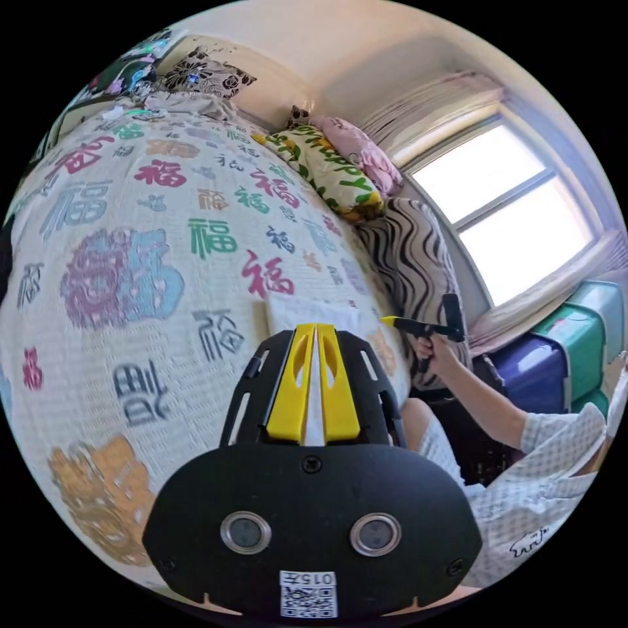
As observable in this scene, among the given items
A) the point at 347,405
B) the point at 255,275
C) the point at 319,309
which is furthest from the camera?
the point at 319,309

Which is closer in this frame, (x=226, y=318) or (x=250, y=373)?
(x=250, y=373)

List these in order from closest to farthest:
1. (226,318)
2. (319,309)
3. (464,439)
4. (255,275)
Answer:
(226,318) < (255,275) < (319,309) < (464,439)

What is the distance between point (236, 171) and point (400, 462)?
0.653m

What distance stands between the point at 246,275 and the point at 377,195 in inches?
37.05

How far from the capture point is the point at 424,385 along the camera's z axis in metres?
0.630

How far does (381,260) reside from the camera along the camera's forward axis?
941 millimetres

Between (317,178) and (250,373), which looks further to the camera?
(317,178)

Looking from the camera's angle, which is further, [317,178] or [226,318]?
[317,178]

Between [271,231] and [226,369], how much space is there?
31.8 centimetres

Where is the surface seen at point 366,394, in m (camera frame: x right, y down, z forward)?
(0.021, 0.032, 0.073)

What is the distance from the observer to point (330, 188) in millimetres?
799

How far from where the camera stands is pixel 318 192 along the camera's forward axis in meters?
0.833

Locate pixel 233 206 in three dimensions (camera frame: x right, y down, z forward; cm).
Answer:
(-18.2, -24.9, 33.2)

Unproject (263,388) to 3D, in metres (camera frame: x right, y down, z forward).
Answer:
(-0.023, 0.030, 0.076)

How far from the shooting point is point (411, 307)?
69.7 cm

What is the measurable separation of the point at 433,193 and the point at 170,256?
1727mm

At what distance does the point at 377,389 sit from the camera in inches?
2.97

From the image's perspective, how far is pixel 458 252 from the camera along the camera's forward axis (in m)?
0.917

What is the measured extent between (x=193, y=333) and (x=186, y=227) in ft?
0.610

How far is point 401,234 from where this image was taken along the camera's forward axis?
74.8cm

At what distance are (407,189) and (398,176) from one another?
11.8 centimetres

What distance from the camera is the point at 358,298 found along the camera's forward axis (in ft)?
1.873
